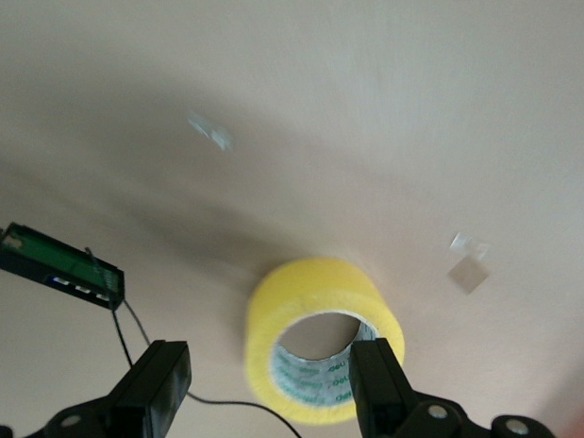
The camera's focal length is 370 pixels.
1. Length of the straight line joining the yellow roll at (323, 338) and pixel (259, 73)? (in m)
0.208 m.
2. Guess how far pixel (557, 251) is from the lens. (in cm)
29.5 cm.
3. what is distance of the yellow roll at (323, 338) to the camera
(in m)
0.301 m.
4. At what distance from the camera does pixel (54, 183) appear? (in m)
0.240 m.
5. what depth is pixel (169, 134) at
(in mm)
236 mm.
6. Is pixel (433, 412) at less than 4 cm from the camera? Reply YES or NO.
NO.
